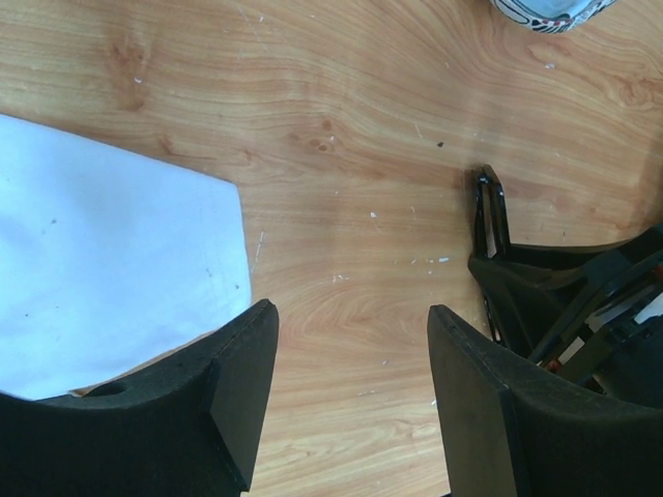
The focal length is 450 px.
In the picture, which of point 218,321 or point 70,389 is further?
point 218,321

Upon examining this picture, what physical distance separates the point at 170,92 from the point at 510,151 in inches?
8.71

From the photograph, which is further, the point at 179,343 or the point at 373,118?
the point at 373,118

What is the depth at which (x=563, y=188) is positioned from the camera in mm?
346

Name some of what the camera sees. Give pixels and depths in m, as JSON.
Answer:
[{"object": "sunglasses", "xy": [490, 212], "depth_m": 0.285}, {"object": "light-blue cloth", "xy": [41, 238], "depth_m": 0.167}]

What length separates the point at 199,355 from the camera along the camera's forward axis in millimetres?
97

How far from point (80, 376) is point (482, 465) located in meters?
0.158

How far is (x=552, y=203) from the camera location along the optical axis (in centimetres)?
34.3

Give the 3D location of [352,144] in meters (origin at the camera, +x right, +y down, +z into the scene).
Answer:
(0.011, -0.055, 0.237)

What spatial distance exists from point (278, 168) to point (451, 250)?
0.138 meters

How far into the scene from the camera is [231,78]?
7.77 inches

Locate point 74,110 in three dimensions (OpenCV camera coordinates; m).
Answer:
(-0.096, -0.052, 0.172)

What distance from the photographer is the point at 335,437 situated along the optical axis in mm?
290

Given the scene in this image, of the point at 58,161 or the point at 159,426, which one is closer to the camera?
the point at 159,426

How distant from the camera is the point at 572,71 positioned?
1.025ft

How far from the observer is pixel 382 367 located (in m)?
0.294

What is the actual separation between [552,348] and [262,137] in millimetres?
185

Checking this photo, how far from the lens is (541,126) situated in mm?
311
